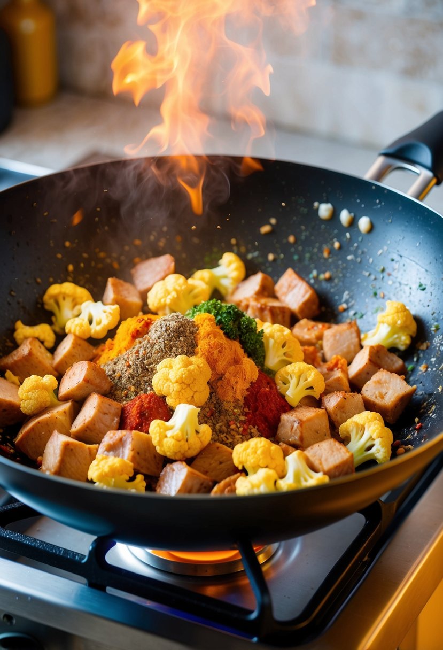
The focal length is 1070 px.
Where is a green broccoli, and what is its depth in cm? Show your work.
Pixel: (234, 326)
Opposite edges: (204, 301), (264, 350)
Apparent size = √((264 − 204)² + (350 − 301)²) = 77 px
True size ≈ 5.4 cm
Distance from the camera = focal length × true size / apparent size = 1070 × 5.4 / 77 = 75.0 cm
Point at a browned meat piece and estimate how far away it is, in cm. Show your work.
Pixel: (133, 450)
Opposite edges: (104, 436), (162, 465)
Apparent size = √((162 − 104)² + (465 − 436)²) = 65 px
True size ≈ 4.0 cm
Distance from the camera = focal length × true size / apparent size = 1070 × 4.0 / 65 = 65.8 cm
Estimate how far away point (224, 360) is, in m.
0.711
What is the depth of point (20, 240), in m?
0.816
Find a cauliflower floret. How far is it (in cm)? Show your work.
Pixel: (180, 433)
Opposite edges: (153, 442), (208, 425)
Apparent size = √((208 − 153)² + (442 − 425)²) = 58 px
True size ≈ 3.5 cm
Distance from the camera = focal length × true size / apparent size = 1070 × 3.5 / 58 = 64.6 cm
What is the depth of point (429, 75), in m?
1.082
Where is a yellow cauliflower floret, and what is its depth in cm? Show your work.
Pixel: (176, 294)
Opposite edges: (147, 300), (208, 288)
Apparent size = √((208 − 147)² + (300 − 288)²) = 62 px
True size ≈ 4.8 cm
Distance from the camera = focal length × true size / apparent size = 1070 × 4.8 / 62 = 82.8 cm
